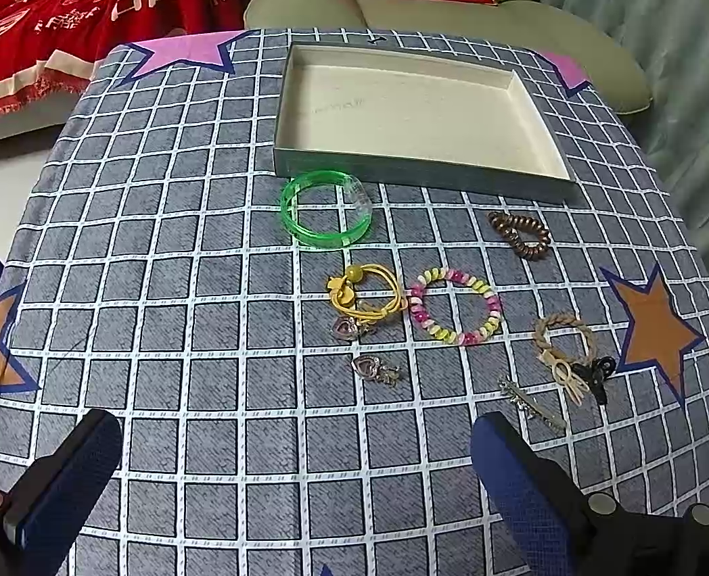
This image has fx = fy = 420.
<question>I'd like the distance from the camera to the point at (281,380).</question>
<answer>27.0 centimetres.</answer>
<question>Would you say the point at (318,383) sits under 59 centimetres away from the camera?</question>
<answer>Yes.</answer>
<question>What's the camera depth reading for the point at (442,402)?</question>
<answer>27.5 centimetres.</answer>
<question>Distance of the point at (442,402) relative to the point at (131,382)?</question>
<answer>21.6 centimetres.</answer>
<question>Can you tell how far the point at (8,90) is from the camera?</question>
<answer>74.3 centimetres.</answer>
